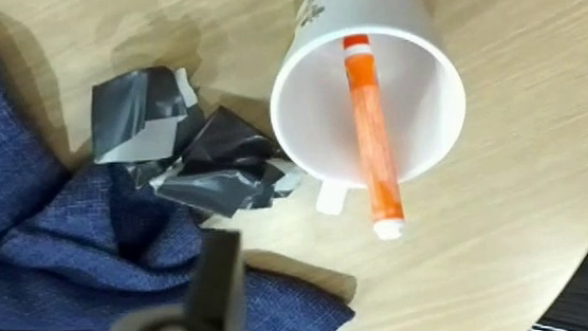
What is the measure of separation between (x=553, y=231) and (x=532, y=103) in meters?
0.112

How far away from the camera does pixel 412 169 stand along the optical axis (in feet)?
1.317

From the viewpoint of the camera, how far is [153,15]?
0.440 m

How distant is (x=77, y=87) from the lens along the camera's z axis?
0.470 m

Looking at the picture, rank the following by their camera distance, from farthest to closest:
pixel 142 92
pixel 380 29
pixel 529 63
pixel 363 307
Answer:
1. pixel 363 307
2. pixel 529 63
3. pixel 142 92
4. pixel 380 29

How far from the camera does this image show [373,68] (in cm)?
40.6

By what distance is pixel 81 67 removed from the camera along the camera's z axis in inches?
18.18

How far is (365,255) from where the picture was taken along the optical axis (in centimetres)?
55.2

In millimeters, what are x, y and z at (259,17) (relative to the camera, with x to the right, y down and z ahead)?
(-19, -84, 441)

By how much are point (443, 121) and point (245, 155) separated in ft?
0.444

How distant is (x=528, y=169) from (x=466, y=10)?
0.128 metres

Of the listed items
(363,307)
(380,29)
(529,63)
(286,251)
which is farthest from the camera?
(363,307)

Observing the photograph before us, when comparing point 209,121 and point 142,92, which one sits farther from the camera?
point 209,121

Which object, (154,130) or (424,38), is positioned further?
(154,130)

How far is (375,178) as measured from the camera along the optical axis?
388 millimetres

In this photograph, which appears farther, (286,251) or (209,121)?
(286,251)

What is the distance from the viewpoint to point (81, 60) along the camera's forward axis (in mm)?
459

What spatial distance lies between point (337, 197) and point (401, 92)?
68 mm

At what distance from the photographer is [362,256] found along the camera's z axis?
1.817ft

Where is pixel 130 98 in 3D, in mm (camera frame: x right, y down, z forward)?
(-90, -37, 427)

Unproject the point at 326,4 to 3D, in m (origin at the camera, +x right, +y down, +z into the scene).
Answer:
(0.016, -0.079, 0.381)

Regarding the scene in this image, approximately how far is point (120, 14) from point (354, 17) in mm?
153
